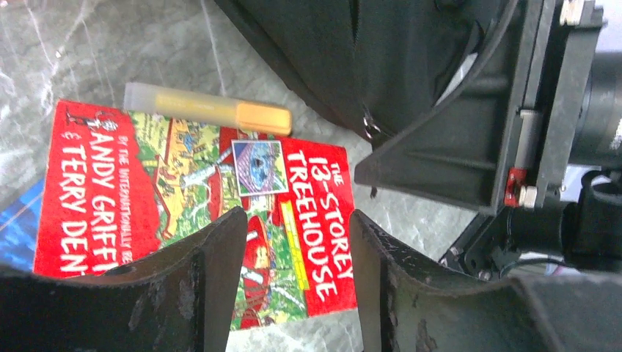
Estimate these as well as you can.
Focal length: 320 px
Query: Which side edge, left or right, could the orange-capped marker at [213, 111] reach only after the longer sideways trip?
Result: right
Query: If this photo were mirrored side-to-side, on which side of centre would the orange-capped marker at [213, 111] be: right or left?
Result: right
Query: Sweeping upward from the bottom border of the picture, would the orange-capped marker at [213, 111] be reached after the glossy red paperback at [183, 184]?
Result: yes
